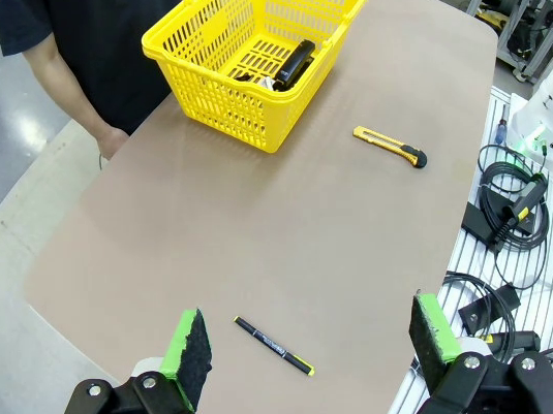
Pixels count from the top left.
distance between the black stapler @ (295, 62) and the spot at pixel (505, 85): 207.2 centimeters
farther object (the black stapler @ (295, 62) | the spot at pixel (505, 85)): the spot at pixel (505, 85)
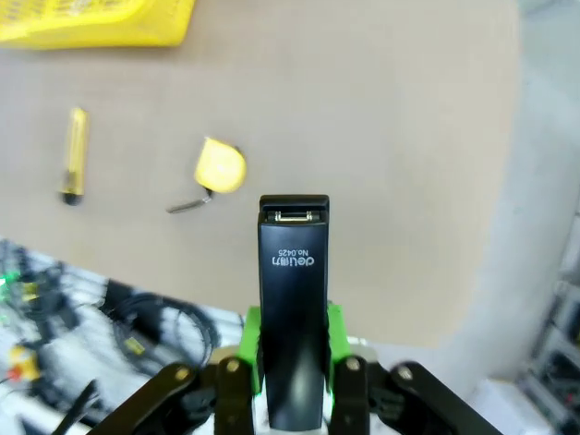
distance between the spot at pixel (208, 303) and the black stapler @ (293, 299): 37.5 centimeters
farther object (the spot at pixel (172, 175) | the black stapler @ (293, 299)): the spot at pixel (172, 175)
